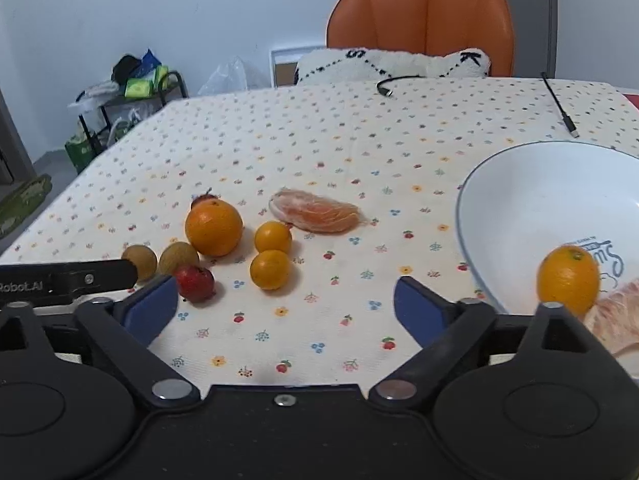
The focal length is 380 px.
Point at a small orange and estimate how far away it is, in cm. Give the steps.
Location: (269, 269)
Edge pixels: (270, 249), (270, 290)
Apparent size = 290 − 249 = 41 px
Actual size ≈ 2.5 cm
Distance = focal length × actual size / apparent size = 380 × 2.5 / 41 = 23.2 cm
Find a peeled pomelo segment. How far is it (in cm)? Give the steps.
Location: (315, 213)
Edge pixels: (269, 201), (357, 225)
Apparent size = √((357 − 269)² + (225 − 201)²) = 91 px
Actual size ≈ 6.8 cm
Distance = focal length × actual size / apparent size = 380 × 6.8 / 91 = 28.4 cm
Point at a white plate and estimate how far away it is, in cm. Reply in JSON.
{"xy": [534, 197], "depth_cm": 23.3}
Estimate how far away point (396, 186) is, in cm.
29.6
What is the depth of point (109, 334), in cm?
7.0
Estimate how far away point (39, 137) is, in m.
2.37
